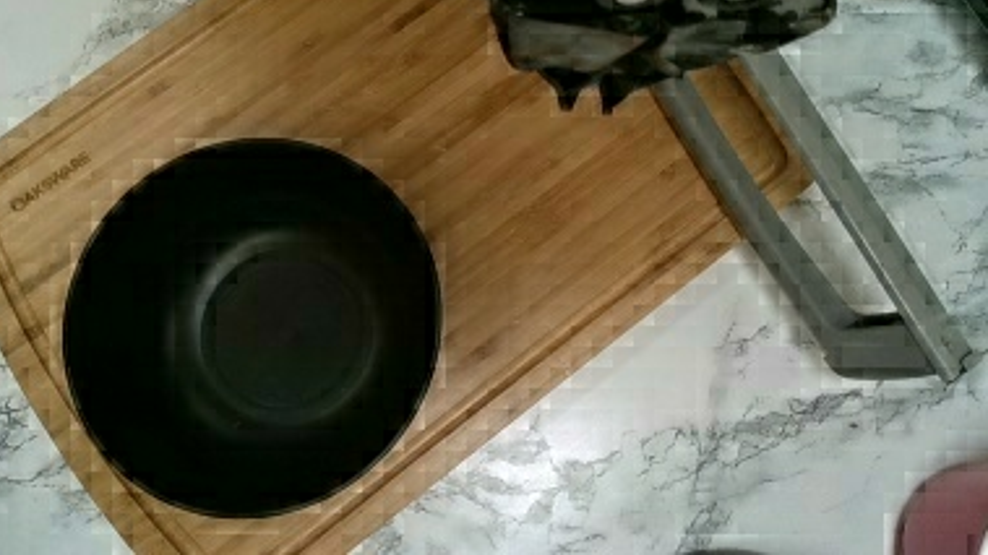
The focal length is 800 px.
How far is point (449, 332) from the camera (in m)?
0.420
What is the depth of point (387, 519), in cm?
40.2
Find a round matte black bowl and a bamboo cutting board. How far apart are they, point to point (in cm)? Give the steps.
Round matte black bowl: at (254, 313), depth ≈ 42.3 cm
Bamboo cutting board: at (332, 53), depth ≈ 45.5 cm
Difference in the image plane ≈ 14.9 cm
Depth difference = 45.5 - 42.3 = 3.2 cm
Distance = √(difference in the image plane² + depth difference²) = √(14.9² + 3.2²) = 15.2 cm
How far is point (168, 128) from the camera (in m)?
0.448
